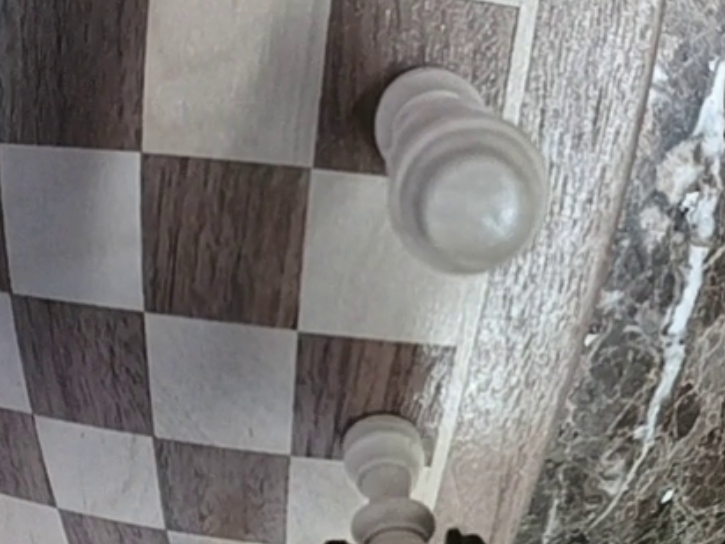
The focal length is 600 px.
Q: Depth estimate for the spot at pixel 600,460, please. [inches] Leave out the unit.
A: 6.1
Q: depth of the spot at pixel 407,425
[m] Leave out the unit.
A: 0.116
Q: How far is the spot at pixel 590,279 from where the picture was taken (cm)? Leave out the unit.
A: 10.6
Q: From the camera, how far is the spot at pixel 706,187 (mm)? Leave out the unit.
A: 123
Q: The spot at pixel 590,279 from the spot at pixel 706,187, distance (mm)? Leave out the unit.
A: 46
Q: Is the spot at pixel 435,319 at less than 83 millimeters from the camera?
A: No.
